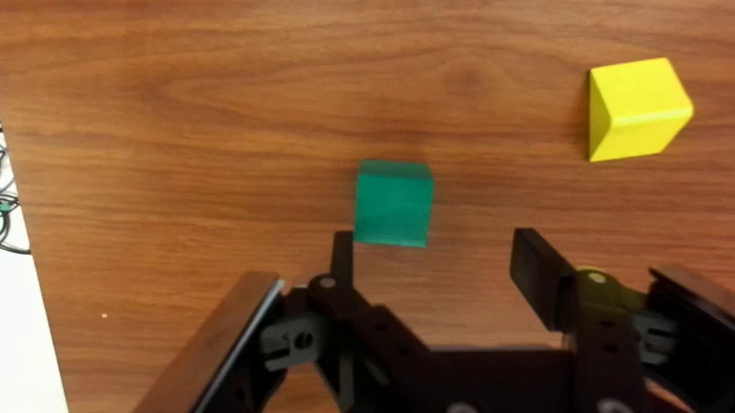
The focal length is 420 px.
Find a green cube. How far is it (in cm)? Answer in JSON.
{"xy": [394, 182], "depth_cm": 17.1}
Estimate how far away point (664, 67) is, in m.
0.172
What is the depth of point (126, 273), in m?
0.229
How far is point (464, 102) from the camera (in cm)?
19.0
